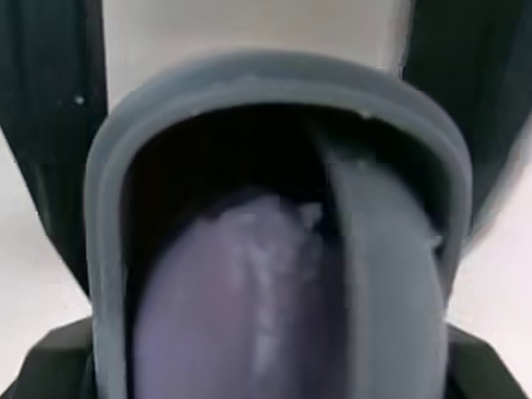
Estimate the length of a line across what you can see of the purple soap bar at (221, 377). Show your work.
Real span: about 2.2 cm
Edge pixels: (134, 375), (338, 380)
Span in the image = sqrt((338 - 134)^2 + (380 - 375)^2) = 204 px
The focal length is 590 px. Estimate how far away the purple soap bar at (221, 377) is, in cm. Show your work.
Distance from the camera = focal length * real span / span in the image = 590 * 2.2 / 204 = 6.4 cm
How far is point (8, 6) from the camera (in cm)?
7.0
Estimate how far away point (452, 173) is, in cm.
6.7
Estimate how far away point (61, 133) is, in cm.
7.1
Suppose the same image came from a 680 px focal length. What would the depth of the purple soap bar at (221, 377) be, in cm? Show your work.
Distance from the camera = focal length * real span / span in the image = 680 * 2.2 / 204 = 7.3 cm
